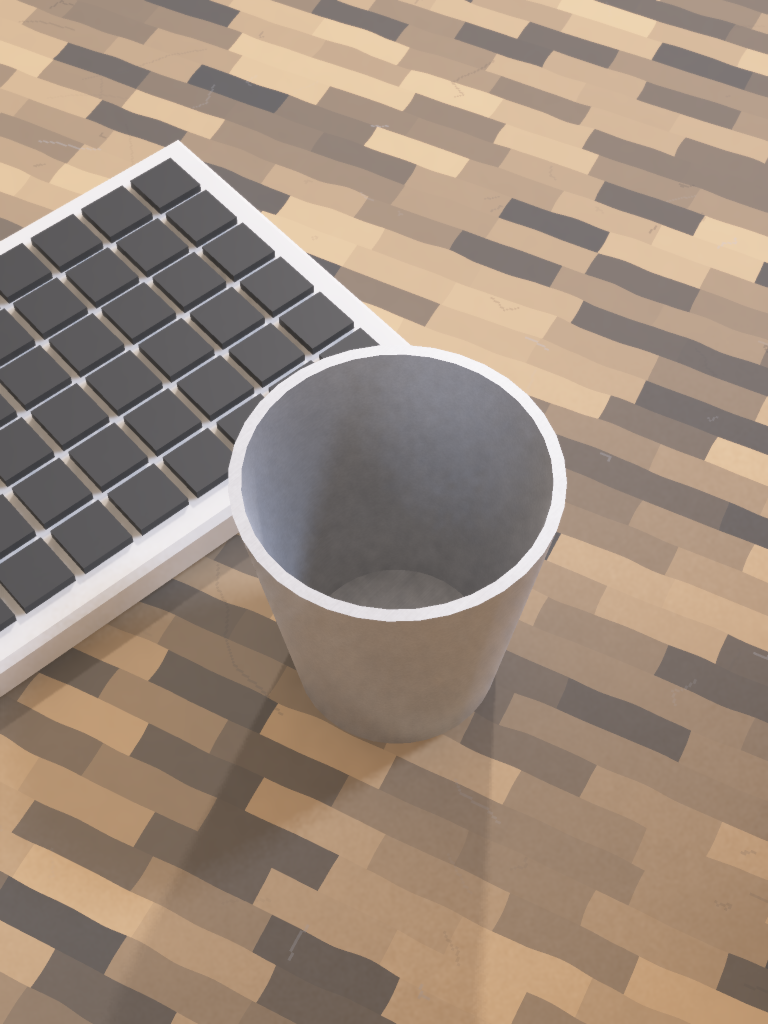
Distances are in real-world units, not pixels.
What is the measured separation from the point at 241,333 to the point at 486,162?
0.388 ft

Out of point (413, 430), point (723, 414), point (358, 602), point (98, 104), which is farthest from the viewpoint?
point (98, 104)

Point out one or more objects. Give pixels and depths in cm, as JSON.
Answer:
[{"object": "cup", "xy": [397, 529], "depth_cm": 44.0}]

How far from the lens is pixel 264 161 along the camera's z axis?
548 mm

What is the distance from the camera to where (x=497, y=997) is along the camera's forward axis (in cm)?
38.9

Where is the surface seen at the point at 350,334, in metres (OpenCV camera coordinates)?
(-0.010, -0.053, 0.483)

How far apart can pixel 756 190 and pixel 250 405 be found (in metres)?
0.19

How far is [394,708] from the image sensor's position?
1.319ft

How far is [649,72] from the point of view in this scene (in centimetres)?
57.2

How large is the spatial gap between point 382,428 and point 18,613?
110 millimetres

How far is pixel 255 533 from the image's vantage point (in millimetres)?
379

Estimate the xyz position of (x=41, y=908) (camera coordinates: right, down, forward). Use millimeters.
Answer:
(-85, 98, 402)

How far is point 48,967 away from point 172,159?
0.26m

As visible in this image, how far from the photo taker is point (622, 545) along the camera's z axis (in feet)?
1.51

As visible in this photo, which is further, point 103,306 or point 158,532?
point 103,306

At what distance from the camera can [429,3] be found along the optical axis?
1.947 ft

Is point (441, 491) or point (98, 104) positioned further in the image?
point (98, 104)

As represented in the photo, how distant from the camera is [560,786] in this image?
1.377 ft
